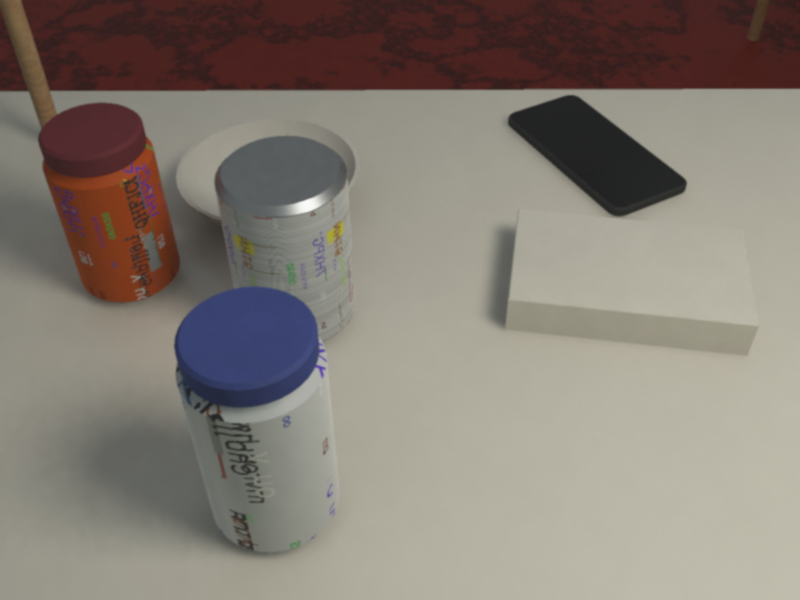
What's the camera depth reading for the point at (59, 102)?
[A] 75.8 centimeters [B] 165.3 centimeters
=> A
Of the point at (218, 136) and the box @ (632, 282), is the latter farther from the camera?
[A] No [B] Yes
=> A
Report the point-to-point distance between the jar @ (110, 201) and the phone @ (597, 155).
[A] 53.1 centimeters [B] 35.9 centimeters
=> B
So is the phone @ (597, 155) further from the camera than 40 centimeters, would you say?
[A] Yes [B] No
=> A
